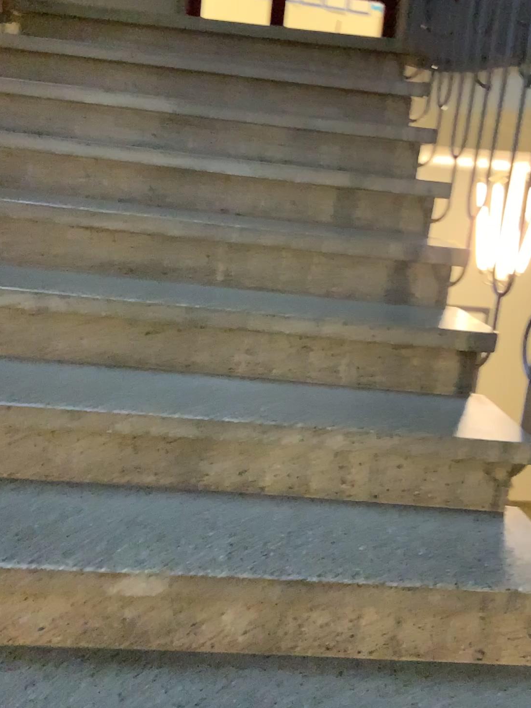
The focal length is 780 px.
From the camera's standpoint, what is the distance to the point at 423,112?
298cm

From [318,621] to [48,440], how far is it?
622 mm

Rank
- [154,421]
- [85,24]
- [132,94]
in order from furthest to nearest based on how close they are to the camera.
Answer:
[85,24], [132,94], [154,421]

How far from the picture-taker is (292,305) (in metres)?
1.94

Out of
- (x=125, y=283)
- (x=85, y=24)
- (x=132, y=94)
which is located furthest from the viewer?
(x=85, y=24)

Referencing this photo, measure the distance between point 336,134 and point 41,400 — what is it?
1480 mm

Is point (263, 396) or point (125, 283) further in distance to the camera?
point (125, 283)

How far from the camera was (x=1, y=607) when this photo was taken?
4.23 ft

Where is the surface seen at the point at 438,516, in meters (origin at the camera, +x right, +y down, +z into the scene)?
(0.35, 0.33, 1.57)

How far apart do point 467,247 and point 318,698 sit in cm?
136

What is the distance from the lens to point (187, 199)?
7.54 feet

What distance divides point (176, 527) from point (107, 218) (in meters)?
0.92

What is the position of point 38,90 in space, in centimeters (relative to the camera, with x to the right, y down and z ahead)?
(-76, -88, 262)

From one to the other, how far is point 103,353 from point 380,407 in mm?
643

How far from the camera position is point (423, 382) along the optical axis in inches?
73.4

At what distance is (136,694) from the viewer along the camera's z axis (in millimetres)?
1213

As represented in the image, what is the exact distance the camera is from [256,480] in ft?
5.16

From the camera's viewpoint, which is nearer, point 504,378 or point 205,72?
point 504,378

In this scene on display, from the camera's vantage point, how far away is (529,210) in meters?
1.76

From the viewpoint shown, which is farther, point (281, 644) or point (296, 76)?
point (296, 76)

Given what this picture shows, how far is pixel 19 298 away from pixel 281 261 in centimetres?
68

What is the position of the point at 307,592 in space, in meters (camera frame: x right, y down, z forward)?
(0.07, 0.40, 1.31)

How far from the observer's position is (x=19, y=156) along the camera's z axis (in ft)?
7.37
